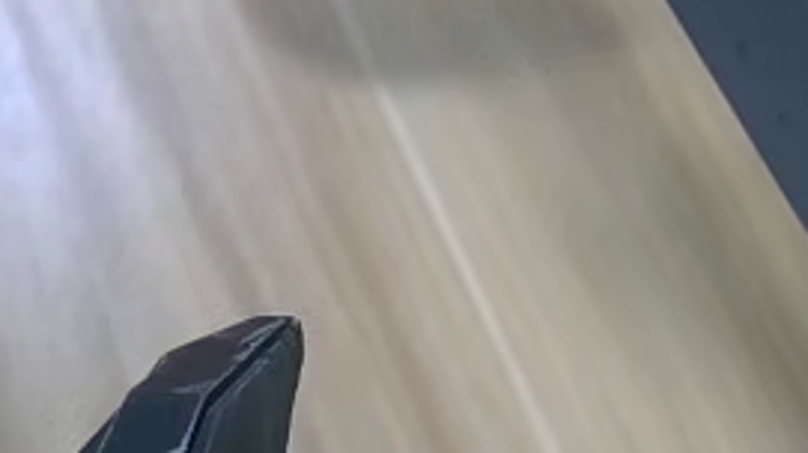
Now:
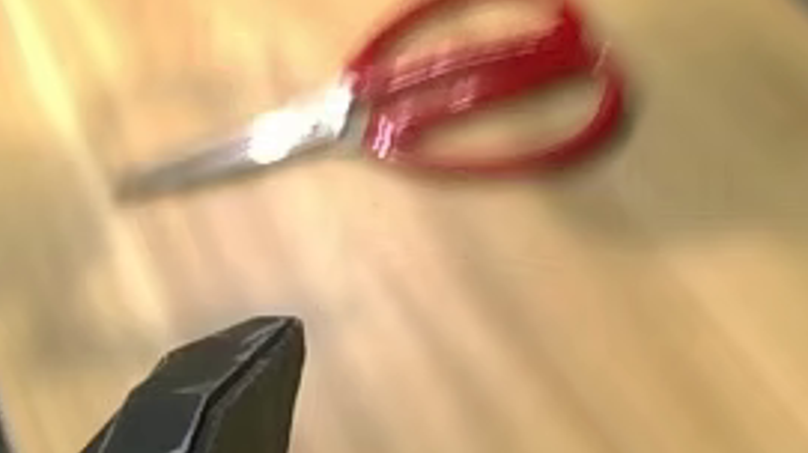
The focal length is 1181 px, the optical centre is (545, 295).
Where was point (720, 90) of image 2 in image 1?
out of view
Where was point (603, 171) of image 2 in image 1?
out of view
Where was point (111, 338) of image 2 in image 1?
out of view
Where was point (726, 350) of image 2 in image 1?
[409, 196]
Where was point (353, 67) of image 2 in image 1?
out of view
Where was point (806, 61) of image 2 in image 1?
out of view
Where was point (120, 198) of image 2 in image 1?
out of view
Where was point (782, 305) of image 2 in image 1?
[484, 166]
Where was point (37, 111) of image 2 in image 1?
out of view
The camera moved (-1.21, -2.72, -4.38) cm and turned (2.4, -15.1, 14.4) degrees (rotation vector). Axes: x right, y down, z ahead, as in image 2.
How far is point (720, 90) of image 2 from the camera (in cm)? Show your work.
In image 1: out of view, so can't triangulate
Depth ≈ 37.7 cm
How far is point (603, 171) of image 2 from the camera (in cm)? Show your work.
In image 1: out of view, so can't triangulate
Depth ≈ 36.0 cm
